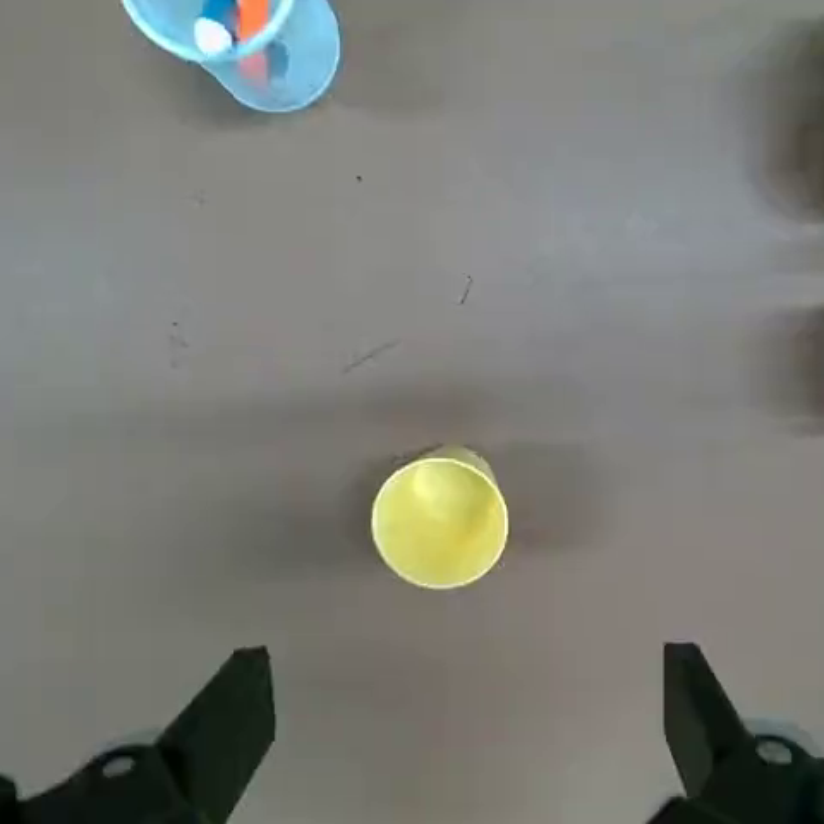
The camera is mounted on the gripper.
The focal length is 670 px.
If the yellow IKEA cup at pixel (x=442, y=510) and the blue cup at pixel (x=299, y=38) were packed in a box in reverse order from how the photo shows them, which side would the yellow IKEA cup at pixel (x=442, y=510) be on, left or right?
Answer: left
If the yellow IKEA cup at pixel (x=442, y=510) were nudged slightly to the left from the camera's view, would the yellow IKEA cup at pixel (x=442, y=510) and the blue cup at pixel (x=299, y=38) end up closer together or further apart?
Answer: closer together
